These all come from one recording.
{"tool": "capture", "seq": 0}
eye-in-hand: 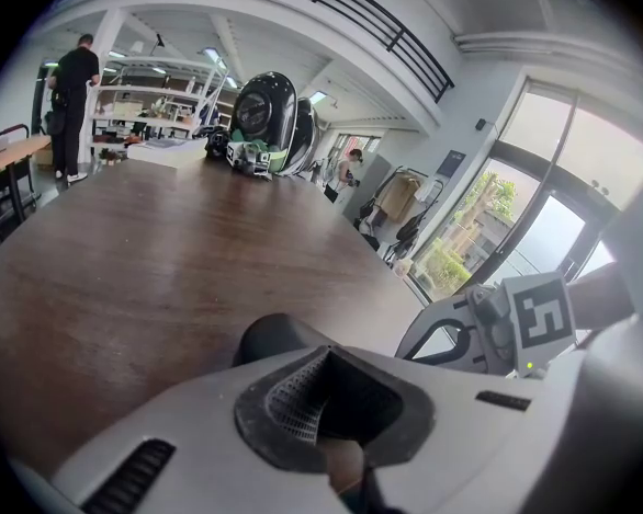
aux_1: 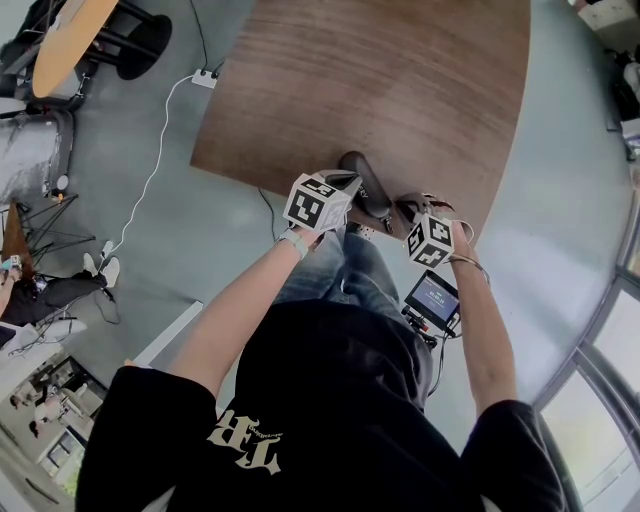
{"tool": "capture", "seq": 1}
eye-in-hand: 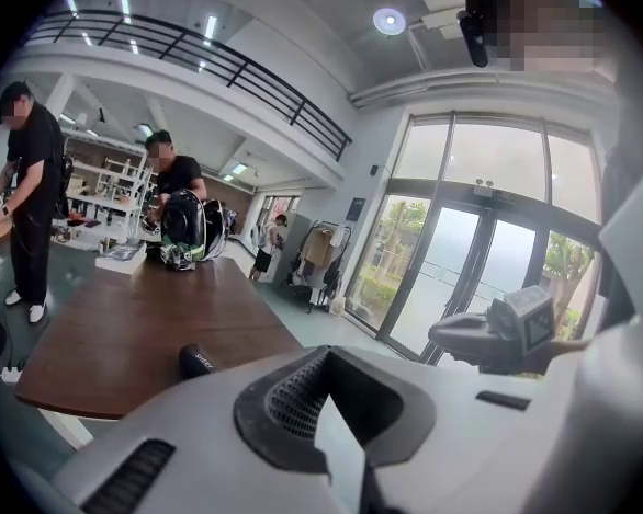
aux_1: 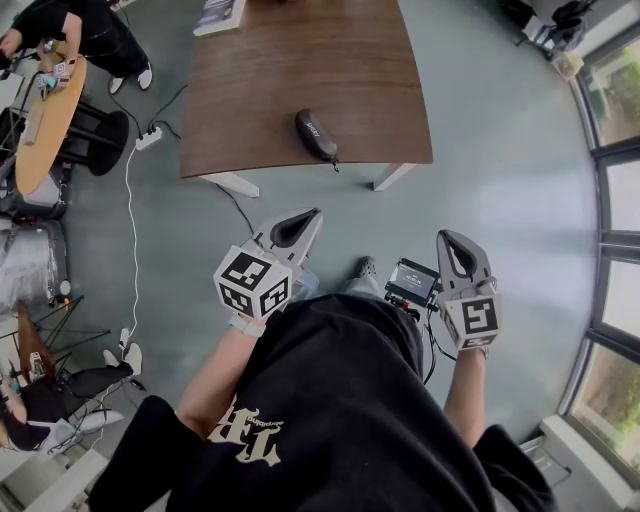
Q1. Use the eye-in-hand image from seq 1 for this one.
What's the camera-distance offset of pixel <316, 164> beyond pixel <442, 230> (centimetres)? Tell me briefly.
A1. by 93.7 cm

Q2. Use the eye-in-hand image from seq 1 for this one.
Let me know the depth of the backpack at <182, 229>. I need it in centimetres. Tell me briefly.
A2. Around 75.9 cm.

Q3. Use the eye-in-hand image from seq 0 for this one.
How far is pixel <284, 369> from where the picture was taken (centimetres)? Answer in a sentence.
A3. It's roughly 7.0 cm from the lens.

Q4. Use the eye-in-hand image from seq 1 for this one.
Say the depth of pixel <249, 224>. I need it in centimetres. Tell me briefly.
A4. Approximately 582.7 cm.

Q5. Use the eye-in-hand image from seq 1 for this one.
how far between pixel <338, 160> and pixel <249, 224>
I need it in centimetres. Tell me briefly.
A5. Just about 390.1 cm.

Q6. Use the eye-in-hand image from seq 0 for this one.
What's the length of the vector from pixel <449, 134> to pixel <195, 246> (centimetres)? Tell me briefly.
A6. roughly 360.3 cm

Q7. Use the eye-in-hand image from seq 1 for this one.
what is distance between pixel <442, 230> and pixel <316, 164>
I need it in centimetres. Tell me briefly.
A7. Best guess: 260.0 cm.

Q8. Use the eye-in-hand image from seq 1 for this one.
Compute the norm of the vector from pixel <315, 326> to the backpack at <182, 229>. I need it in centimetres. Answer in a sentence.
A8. I'd say 208.8 cm.

